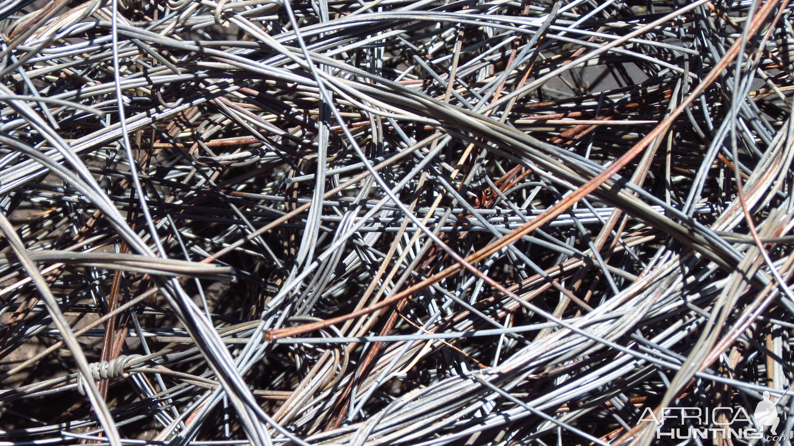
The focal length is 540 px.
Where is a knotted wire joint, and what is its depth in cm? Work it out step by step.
Position in the image: (107, 370)
Opposite edges: (77, 384), (141, 356)
Size in pixels = sqrt((141 - 77)**2 + (384 - 356)**2) = 70 px
Physical size ~ 4.3 cm
Depth = focal length * physical size / size in pixels = 540 * 4.3 / 70 = 33.2 cm
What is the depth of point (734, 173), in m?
0.404
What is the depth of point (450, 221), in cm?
40.7
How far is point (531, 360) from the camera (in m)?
0.326
